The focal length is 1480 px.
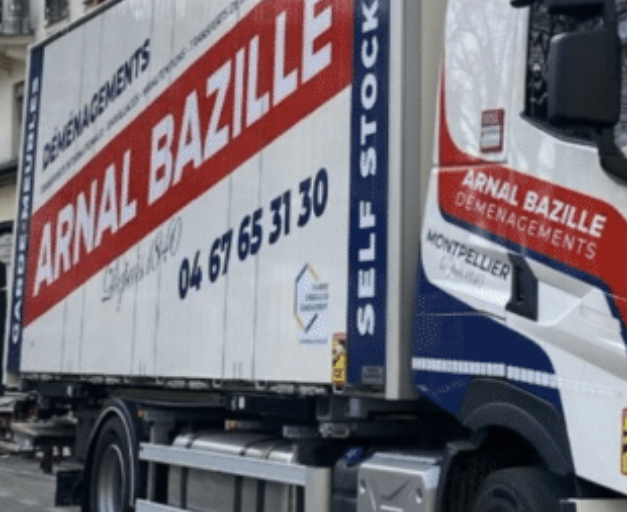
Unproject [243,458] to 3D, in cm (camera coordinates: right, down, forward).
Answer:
(-39, 114, 848)

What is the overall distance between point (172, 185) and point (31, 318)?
3.40m

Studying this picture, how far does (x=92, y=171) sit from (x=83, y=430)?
197cm

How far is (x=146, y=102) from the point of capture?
33.7ft

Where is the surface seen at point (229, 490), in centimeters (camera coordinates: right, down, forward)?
(-48, 135, 867)

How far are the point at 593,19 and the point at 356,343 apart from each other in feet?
7.20

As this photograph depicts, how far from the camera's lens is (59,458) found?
11.9m

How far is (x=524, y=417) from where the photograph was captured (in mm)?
5978

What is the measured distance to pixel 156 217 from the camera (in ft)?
32.8

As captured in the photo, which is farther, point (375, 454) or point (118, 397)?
point (118, 397)

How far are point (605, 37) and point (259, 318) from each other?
3.41 meters

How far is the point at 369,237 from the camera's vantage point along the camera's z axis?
7154mm

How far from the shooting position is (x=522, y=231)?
6057 mm

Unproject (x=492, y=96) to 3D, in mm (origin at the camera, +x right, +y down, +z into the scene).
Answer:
(777, -694, 6366)

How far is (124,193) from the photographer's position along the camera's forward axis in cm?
1062

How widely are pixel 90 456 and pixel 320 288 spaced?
13.2ft

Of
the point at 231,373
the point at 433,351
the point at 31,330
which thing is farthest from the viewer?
the point at 31,330

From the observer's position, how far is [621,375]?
546 cm

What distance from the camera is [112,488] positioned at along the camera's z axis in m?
10.7

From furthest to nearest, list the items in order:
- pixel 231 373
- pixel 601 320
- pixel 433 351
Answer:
pixel 231 373 > pixel 433 351 > pixel 601 320

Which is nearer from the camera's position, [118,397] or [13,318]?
[118,397]

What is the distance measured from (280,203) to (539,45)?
2426 millimetres
